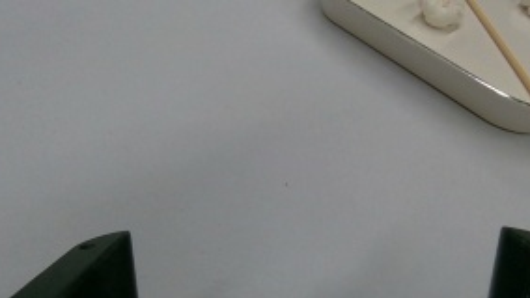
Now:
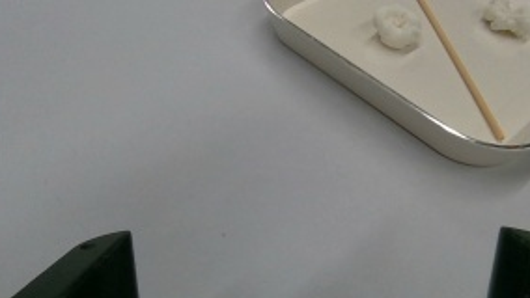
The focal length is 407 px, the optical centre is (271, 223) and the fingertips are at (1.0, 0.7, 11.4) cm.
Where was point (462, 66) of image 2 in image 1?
[503, 45]
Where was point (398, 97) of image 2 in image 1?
[448, 63]
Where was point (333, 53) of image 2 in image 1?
[383, 23]
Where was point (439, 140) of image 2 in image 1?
[488, 106]
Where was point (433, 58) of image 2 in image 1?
[475, 37]
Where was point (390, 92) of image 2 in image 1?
[441, 58]
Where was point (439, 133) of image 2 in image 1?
[489, 97]
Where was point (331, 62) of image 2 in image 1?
[381, 33]
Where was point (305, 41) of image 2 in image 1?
[355, 14]
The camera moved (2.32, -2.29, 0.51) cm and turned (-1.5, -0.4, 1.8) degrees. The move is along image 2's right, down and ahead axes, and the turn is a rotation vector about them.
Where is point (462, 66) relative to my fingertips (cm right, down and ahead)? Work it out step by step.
Match in image 1: (503, 45)
Lens distortion: small
With the camera's turn undone = (503, 45) rotated by (1.5, 0.4, -1.8) degrees = (504, 24)
Parallax in x = 504 − 462 = 42 px
Pixels from centre = 504 − 271 = 233 px
Depth = (focal length × move right − pixels from centre × move ahead) / parallax = (407 × 2.32 − 233 × 0.51) / 42 = (944.24 − 118.83) / 42 = 825.41 / 42 = 19.7 cm
Right of the camera ≈ 9.3 cm
Down from the camera ≈ -7.7 cm
From the fingertips = (right, down, depth) − fingertips = (9.3, -7.7, 19.7) − (1.0, 0.7, 11.4) = (8.3, -8.4, 8.3) cm
Between the fingers? no
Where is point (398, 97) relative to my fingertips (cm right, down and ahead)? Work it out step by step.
Match in image 1: (448, 63)
Lens distortion: small
With the camera's turn undone = (448, 63) rotated by (1.5, 0.4, -1.8) degrees = (448, 44)
Parallax in y = 44 − 97 = -53 px
Pixels from centre = 44 − 223 = -179 px
Depth = (focal length × move down − pixels from centre × move ahead) / parallax = (407 × (-2.29) − (-179) × 0.51) / (-53) = (-932.03 − (-91.29)) / (-53) = -840.74 / (-53) = 15.9 cm
Right of the camera = (x − centre x) × depth / focal length = (398 − 271) × 15.9 / 407 = 5.0 cm
Down from the camera = (y − centre y) × depth / focal length = (97 − 223) × 15.9 / 407 = -4.9 cm
From the fingertips = (right, down, depth) − fingertips = (5.0, -4.9, 15.9) − (1.0, 0.7, 11.4) = (4.0, -5.6, 4.5) cm
Between the fingers? no
